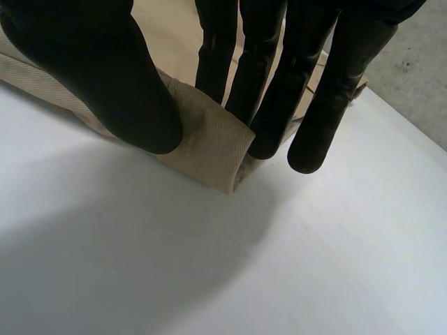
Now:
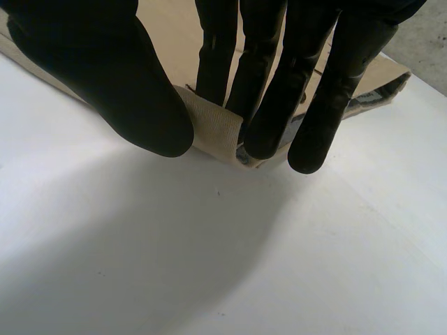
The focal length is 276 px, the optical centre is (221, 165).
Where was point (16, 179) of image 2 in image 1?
out of view
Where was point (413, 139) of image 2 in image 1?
[369, 156]
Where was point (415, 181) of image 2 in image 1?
[364, 200]
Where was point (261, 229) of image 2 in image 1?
[136, 248]
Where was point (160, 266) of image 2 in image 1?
out of view
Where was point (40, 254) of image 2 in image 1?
out of view
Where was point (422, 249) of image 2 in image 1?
[361, 281]
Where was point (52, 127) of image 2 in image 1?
out of view
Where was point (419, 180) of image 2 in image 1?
[369, 199]
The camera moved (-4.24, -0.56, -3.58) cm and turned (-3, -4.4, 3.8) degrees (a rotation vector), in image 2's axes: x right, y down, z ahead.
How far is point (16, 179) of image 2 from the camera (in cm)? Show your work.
Same point in image 1: out of view, so can't triangulate
Depth ≈ 11.3 cm
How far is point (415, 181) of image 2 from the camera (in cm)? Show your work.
Same point in image 1: (364, 200)
Lens distortion: small
Corrected for the turn = (364, 200) rotated by (3, 4.4, -3.8) degrees = (393, 176)
Shift in x = 393 − 415 = -22 px
Pixels from centre = 393 − 221 = 172 px
Depth = (focal length × move right − pixels from centre × move ahead) ÷ shift = (276 × (-4.24) − 172 × (-3.58)) ÷ (-22) = (-1170.24 − (-615.76)) ÷ (-22) = -554.48 ÷ (-22) = 25.2 cm
